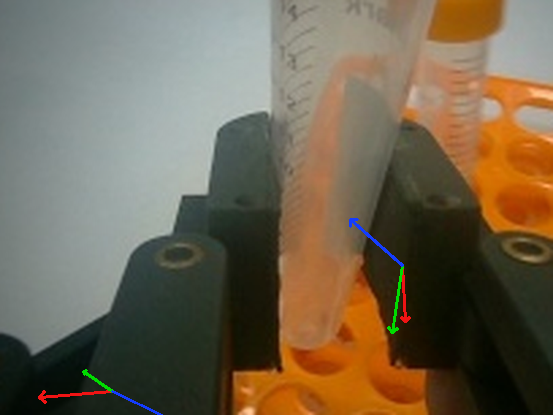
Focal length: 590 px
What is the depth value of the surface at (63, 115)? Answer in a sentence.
The camera is 317 mm from the surface at (63, 115).
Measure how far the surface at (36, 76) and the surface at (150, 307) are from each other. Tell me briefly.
About 319 mm, straight-line.
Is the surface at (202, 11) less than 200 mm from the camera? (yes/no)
No
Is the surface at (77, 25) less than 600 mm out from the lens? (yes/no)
Yes
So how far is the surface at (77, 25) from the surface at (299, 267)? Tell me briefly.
Around 338 mm, point to point.
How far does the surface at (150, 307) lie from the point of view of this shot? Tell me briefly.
65 mm from the camera.
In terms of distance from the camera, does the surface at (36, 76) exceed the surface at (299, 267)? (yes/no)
Yes
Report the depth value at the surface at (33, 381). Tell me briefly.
Depth: 61 mm.
